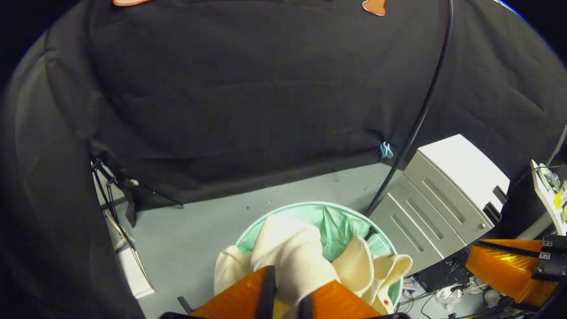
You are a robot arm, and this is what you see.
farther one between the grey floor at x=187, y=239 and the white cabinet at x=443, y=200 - The grey floor.
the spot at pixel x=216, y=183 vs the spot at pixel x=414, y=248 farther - The spot at pixel x=216, y=183.
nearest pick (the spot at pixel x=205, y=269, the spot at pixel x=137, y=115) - The spot at pixel x=137, y=115.
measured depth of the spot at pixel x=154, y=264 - 69 cm.
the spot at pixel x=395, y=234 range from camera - 65 cm.
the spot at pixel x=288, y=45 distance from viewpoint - 57 cm.
